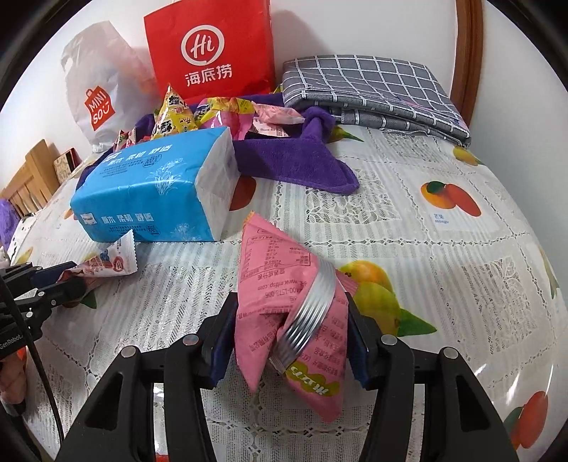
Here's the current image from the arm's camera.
(1) Which is at less depth: the spot at pixel (425,241) or the pink snack packet at (280,263)?
A: the spot at pixel (425,241) B: the pink snack packet at (280,263)
Solution: B
(2) Depth to the spot at pixel (347,212), please.
A: 0.036 m B: 0.079 m C: 0.381 m D: 0.173 m
Solution: D
(3) For the spot at pixel (179,90) and the spot at pixel (222,301), how much farther from the camera is the first?
A: 0.279 m B: 0.185 m
Solution: B
(4) What's the depth of the spot at pixel (416,106) in this frame?
A: 0.570 m B: 0.123 m C: 0.265 m D: 1.227 m
Solution: C
(5) How far does the camera sit from the spot at pixel (384,373)?
A: 0.060 m B: 0.034 m C: 0.011 m D: 0.019 m
Solution: A
(6) I'd like the distance from the camera to the spot at pixel (321,397).
A: 0.039 m B: 0.072 m
Solution: B
